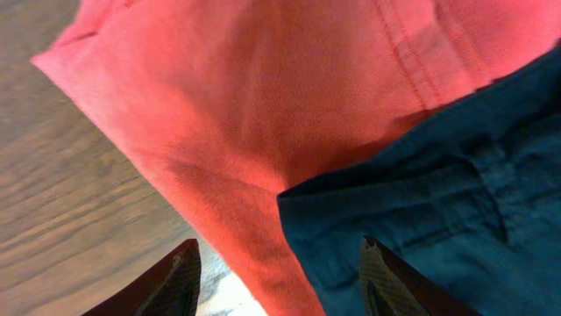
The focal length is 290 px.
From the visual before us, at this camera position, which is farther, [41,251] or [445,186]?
[41,251]

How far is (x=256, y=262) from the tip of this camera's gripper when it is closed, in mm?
46

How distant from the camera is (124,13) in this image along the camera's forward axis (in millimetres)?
122

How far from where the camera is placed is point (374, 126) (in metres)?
0.126

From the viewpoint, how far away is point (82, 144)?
0.473ft

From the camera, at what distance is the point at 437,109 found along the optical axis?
121 millimetres

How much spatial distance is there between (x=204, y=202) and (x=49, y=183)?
0.087 meters

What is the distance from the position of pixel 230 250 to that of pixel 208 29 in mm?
101

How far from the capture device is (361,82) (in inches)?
4.85

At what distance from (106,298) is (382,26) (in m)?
0.194

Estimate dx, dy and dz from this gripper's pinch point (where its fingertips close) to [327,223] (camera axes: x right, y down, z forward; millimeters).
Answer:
(22, -5, 33)

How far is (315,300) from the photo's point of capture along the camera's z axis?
0.135 metres

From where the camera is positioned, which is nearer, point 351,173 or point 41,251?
point 351,173

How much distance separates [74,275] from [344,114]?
0.167m

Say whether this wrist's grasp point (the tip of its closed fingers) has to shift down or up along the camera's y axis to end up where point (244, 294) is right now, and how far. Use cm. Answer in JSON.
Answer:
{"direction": "down", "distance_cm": 3.7}

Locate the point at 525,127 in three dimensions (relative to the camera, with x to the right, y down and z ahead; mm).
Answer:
(103, -12, 117)

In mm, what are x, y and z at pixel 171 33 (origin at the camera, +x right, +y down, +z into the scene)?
(-46, -53, 121)

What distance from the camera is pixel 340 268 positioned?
0.128m

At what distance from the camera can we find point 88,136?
14.3 centimetres

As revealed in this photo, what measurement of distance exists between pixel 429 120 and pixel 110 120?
14.1cm

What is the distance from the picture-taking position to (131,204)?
0.147 meters

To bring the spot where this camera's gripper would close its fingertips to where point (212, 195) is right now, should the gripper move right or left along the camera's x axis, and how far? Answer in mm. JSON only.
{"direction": "left", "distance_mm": 31}

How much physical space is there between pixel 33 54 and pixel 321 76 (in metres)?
0.142

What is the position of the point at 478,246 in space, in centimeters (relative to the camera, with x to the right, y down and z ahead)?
(8.7, 3.9, 12.2)
